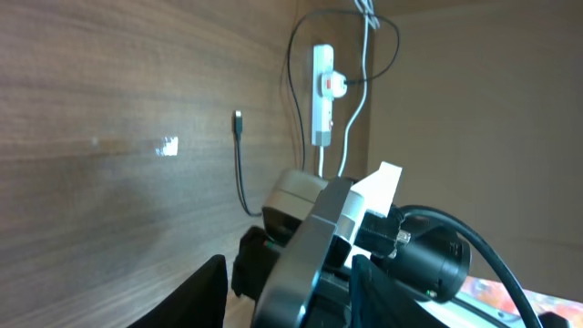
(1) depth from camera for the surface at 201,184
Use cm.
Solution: 37.0 centimeters.
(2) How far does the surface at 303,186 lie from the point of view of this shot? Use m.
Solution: Around 0.130 meters.
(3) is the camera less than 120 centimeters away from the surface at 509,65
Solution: yes
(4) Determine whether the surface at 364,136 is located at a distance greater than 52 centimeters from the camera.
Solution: yes
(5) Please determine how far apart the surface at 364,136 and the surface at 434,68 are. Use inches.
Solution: Somewhere around 10.8 inches.
